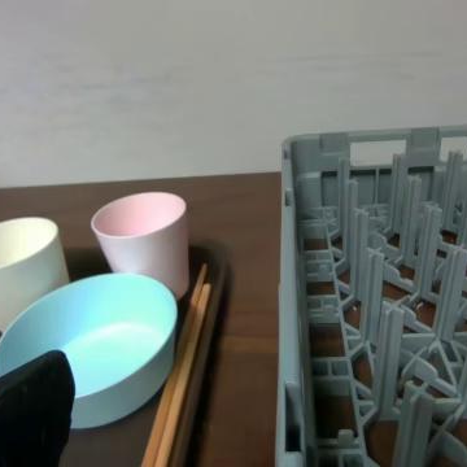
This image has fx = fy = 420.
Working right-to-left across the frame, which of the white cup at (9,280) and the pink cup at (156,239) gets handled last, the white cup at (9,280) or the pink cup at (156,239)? the white cup
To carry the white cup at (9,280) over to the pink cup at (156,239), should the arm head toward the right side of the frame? yes
